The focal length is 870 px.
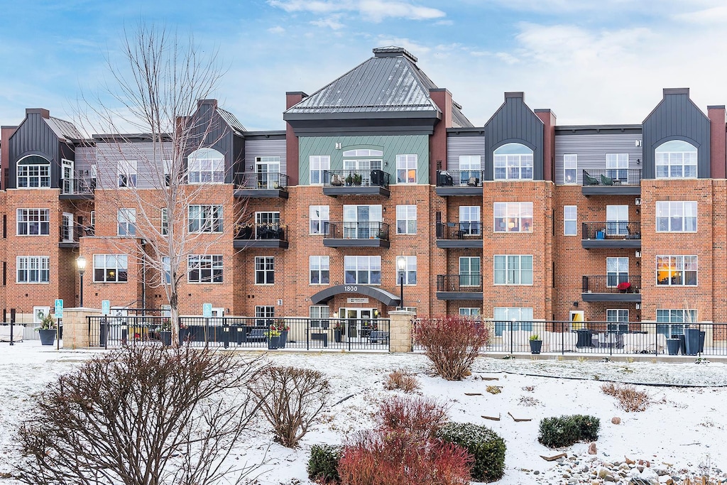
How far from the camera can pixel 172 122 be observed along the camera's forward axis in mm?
28906

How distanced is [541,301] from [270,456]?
3069 cm

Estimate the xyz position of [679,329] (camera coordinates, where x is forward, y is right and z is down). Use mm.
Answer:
(41094, 15022, 4114)

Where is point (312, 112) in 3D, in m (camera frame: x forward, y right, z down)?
(48.25, -2.87, -7.25)

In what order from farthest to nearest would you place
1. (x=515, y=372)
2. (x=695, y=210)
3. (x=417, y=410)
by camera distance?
(x=695, y=210) → (x=515, y=372) → (x=417, y=410)

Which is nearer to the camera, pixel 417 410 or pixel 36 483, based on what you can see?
pixel 36 483

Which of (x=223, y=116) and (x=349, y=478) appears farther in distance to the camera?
(x=223, y=116)

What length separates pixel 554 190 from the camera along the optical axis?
156 ft

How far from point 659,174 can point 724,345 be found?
388 inches

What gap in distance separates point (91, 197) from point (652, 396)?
124 feet

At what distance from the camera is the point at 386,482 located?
12.4 metres

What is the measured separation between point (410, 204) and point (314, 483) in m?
32.7

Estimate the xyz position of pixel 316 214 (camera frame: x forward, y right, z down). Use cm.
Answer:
(4888, -263, -156)

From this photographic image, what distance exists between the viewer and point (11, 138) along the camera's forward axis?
52.0 meters

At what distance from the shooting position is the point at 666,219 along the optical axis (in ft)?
149

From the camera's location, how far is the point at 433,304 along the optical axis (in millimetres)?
47688

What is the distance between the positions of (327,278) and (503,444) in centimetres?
3141

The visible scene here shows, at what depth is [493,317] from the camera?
45.9m

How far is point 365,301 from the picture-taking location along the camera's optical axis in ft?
158

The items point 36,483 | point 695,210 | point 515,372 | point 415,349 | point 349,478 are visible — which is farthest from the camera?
point 695,210

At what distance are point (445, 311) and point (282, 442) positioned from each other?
30.4m

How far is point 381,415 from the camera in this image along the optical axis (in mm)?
18312

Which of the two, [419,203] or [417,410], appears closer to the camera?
[417,410]
